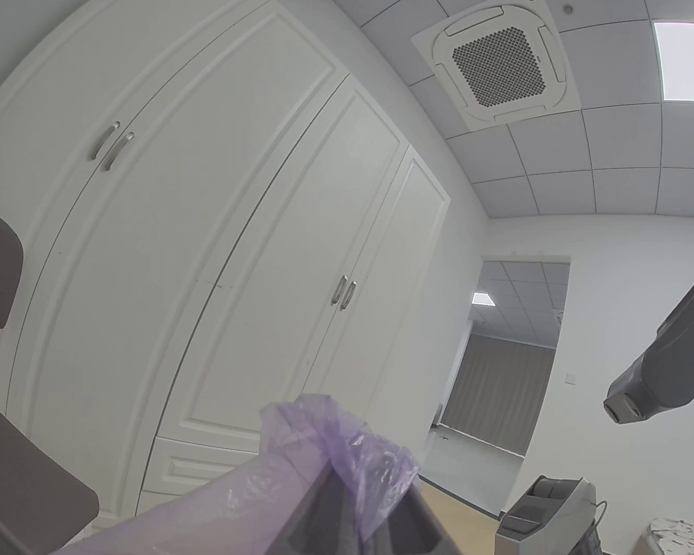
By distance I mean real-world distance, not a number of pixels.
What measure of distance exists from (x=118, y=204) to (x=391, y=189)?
3.026ft

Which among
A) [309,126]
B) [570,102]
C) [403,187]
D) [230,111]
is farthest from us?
[570,102]

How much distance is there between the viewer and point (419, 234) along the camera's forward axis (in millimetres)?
1213

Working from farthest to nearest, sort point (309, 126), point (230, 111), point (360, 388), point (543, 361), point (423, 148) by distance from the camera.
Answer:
point (543, 361)
point (423, 148)
point (360, 388)
point (309, 126)
point (230, 111)

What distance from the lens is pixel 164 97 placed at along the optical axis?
562 mm

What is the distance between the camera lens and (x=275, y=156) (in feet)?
2.54

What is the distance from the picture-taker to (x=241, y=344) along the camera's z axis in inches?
28.65

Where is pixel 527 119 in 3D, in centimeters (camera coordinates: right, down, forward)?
(136.4, -126.4, 172.7)

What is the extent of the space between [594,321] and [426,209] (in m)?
1.87

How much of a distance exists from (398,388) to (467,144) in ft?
7.36

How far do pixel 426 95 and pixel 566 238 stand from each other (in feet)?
6.17

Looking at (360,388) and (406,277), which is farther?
(406,277)

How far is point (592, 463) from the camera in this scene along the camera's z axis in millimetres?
1266

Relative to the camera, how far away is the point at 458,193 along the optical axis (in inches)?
99.32

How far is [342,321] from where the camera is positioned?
3.144 ft

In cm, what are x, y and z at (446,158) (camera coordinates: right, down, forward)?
(90.5, -113.0, 237.8)

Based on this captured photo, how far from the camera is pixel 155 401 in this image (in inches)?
22.52

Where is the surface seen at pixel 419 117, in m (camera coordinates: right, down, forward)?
(0.586, -1.360, 2.101)

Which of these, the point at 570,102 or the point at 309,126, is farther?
the point at 570,102

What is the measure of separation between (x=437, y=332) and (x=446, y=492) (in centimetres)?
150.6

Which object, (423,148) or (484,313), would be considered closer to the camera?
(423,148)

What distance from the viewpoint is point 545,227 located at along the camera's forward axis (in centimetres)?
245.6

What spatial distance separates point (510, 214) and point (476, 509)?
3.03m
